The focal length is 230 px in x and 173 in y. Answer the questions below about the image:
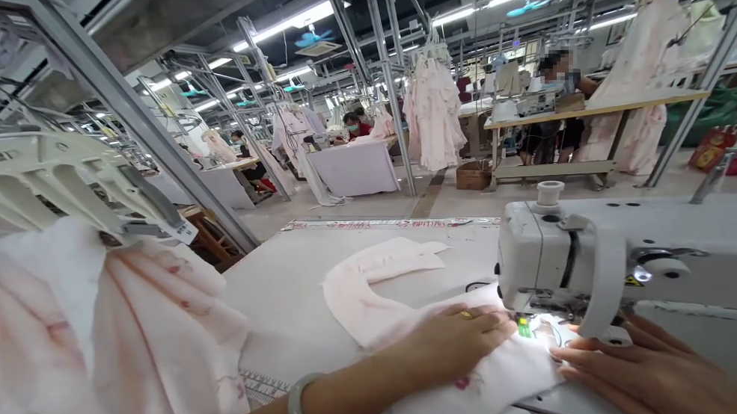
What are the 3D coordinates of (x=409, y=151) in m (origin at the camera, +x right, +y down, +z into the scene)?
(0.521, -0.919, 3.027)

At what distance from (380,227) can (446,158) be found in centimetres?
188.2

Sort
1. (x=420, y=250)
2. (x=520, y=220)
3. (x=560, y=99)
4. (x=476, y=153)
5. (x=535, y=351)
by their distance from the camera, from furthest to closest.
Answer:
(x=476, y=153) > (x=560, y=99) > (x=420, y=250) > (x=535, y=351) > (x=520, y=220)

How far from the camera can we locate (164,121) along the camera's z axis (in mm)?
3210

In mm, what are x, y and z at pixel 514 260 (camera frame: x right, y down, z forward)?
(118, 57, 187)

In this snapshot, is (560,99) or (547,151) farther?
(547,151)

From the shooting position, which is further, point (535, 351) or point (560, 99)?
point (560, 99)

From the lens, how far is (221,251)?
155.6 centimetres

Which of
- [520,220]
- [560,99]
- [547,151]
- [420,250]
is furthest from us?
[547,151]

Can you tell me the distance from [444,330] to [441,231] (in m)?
0.310

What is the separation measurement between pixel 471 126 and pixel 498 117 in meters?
1.359

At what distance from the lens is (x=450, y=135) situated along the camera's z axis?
2.182 meters

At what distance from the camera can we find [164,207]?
0.675 ft

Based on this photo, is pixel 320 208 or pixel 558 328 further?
pixel 320 208

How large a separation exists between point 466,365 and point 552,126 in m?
2.886

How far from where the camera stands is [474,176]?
7.415 feet

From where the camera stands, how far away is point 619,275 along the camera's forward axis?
12.1cm

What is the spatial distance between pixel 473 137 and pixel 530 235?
366.2 centimetres

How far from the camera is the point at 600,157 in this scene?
7.498 feet

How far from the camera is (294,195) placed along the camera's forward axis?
11.845 feet

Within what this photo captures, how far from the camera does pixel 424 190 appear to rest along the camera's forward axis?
9.036 feet

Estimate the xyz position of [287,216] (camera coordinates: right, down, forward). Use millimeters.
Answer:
(-1167, 192, 3332)

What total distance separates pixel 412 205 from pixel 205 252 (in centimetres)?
183.4
